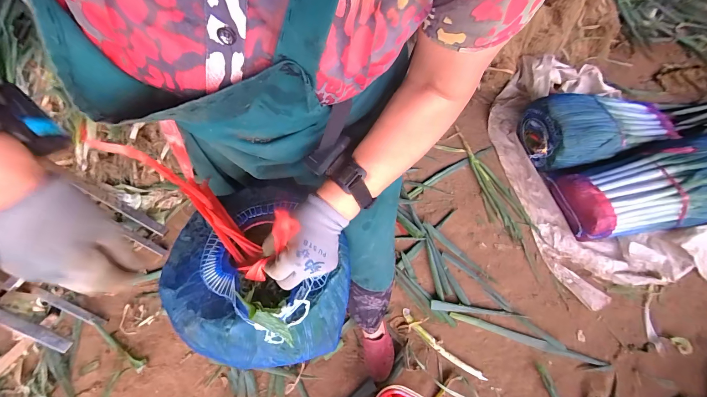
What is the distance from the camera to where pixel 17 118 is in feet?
0.878

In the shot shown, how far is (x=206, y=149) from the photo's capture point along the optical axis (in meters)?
0.571

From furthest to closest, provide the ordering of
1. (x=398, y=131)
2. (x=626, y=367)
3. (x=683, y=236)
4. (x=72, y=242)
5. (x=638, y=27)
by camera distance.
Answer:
1. (x=638, y=27)
2. (x=683, y=236)
3. (x=626, y=367)
4. (x=398, y=131)
5. (x=72, y=242)

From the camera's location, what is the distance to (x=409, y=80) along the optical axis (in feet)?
1.223

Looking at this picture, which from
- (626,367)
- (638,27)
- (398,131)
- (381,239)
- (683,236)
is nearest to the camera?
(398,131)

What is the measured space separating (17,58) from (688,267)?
251.3 cm

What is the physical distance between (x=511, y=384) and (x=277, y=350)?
81.9 cm

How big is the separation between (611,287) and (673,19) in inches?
72.95

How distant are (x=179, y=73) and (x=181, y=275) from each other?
32.2 cm

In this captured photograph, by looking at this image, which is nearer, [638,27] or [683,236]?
[683,236]

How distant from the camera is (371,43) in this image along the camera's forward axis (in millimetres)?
228

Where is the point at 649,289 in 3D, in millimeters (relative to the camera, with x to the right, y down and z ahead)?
(999, 306, 1004)

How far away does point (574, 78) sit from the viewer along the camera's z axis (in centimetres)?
150.0

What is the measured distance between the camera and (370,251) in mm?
586

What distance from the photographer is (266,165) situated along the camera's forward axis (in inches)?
18.38

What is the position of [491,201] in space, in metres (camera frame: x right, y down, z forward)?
(0.573, 0.012, 1.239)

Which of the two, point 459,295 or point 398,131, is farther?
point 459,295

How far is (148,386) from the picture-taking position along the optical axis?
2.919ft

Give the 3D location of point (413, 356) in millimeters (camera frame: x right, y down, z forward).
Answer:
(186, 486, 917)

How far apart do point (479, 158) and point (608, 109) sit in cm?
52.9

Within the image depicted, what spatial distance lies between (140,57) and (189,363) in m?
1.023

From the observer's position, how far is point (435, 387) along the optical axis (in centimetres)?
88.4

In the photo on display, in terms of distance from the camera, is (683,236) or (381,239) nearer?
(381,239)
